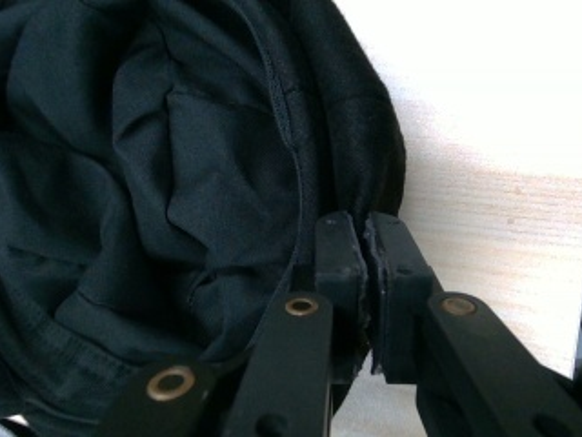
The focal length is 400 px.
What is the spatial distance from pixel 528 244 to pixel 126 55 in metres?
0.186

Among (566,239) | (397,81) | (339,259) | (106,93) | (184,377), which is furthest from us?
(106,93)

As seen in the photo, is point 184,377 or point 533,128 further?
point 533,128

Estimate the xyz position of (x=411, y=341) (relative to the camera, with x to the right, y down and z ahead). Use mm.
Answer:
(24, 25, 77)

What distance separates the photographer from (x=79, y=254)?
17.4cm

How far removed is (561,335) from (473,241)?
4.6cm

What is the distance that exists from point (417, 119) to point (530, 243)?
0.065 meters

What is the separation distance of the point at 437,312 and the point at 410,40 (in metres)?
0.130

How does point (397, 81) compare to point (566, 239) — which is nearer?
point (566, 239)

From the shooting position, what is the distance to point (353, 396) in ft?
0.533

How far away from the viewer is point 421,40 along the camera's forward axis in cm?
15.7

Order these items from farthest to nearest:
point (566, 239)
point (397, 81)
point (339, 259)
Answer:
1. point (397, 81)
2. point (566, 239)
3. point (339, 259)

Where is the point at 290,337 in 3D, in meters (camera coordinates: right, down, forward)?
(0.000, 0.019, 0.064)

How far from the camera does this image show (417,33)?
0.517 ft

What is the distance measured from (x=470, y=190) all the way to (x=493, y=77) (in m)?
0.045

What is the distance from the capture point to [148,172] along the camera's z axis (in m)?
0.171

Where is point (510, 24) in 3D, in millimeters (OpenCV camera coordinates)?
(84, -75, 144)

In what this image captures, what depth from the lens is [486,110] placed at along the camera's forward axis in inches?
5.81

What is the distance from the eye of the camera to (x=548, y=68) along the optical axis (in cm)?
13.9

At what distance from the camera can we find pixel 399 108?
0.525 ft

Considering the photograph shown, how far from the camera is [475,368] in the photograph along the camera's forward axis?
54 millimetres

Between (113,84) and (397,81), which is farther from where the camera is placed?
(113,84)
